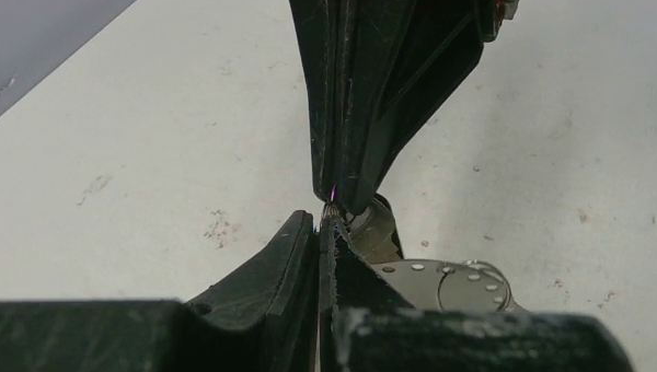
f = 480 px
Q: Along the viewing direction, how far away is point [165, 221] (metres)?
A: 0.391 metres
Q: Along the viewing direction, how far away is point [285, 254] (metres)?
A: 0.105 metres
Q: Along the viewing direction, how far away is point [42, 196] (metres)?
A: 0.441 metres
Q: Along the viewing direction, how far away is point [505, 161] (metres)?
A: 0.363 metres
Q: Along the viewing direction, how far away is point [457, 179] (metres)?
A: 0.361 metres
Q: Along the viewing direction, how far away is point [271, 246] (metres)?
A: 0.111 metres
